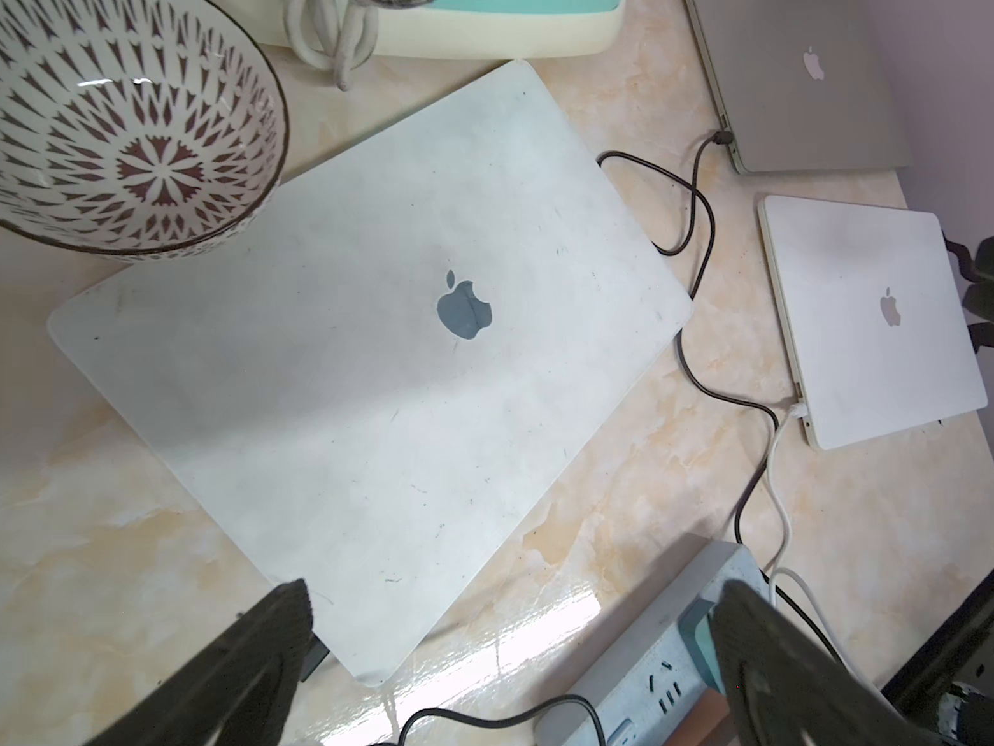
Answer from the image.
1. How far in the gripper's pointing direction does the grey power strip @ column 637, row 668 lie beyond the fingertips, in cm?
The forward distance from the fingertips along the gripper's pointing direction to the grey power strip @ column 637, row 668 is 7.9 cm.
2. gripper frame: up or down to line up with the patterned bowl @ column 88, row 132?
For pointing at the patterned bowl @ column 88, row 132, the required vertical shift in gripper coordinates is up.
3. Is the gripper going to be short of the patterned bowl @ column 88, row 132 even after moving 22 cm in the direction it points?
No
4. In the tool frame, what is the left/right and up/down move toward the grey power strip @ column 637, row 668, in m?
The in-plane displacement from the gripper axis to the grey power strip @ column 637, row 668 amounts to 0.074 m to the right and 0.156 m down.
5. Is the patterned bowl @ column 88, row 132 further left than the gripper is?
Yes
